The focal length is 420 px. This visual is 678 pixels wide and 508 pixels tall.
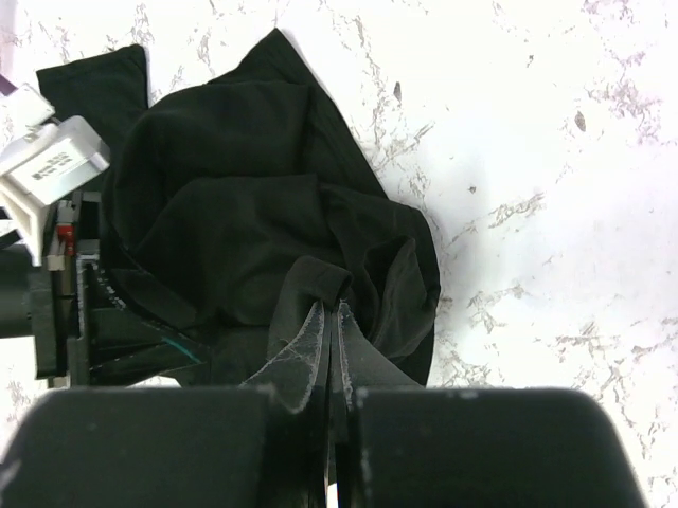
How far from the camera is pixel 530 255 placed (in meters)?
0.28

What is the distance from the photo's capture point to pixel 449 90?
302 millimetres

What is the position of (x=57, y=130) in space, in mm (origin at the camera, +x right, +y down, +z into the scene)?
(-140, -63, 206)

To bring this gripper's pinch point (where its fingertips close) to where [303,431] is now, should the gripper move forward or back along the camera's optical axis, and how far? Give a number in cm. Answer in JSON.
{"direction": "back", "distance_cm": 10.3}

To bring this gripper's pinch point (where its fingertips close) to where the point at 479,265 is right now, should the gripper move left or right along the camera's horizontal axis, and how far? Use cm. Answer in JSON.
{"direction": "right", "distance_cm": 10.1}

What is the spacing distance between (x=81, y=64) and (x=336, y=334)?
18.25 inches

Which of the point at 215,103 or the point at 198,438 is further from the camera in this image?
the point at 215,103

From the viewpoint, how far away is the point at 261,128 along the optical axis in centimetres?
32.7

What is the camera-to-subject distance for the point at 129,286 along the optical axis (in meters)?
0.30

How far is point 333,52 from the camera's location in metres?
0.33

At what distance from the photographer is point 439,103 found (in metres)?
0.30

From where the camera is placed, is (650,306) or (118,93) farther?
(118,93)

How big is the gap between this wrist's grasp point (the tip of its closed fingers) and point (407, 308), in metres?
0.11

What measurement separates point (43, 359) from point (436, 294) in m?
0.24

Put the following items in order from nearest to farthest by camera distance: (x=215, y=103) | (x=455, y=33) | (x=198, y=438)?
1. (x=198, y=438)
2. (x=455, y=33)
3. (x=215, y=103)

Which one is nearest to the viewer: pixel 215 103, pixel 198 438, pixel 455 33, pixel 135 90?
pixel 198 438

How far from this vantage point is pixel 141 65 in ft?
1.30

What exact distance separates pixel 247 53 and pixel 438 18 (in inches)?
6.42

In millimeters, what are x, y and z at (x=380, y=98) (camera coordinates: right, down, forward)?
(34, -120, 318)

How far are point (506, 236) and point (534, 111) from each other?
88 millimetres

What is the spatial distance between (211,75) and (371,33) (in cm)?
14.9

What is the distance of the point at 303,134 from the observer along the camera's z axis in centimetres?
32.5

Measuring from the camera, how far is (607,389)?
259 millimetres

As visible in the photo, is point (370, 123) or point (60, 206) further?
point (370, 123)

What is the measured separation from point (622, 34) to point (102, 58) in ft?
1.48

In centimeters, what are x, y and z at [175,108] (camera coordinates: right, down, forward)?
(-13.3, -12.1, 33.9)

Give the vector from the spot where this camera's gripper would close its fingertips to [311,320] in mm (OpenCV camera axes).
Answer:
(-6, -1, -25)
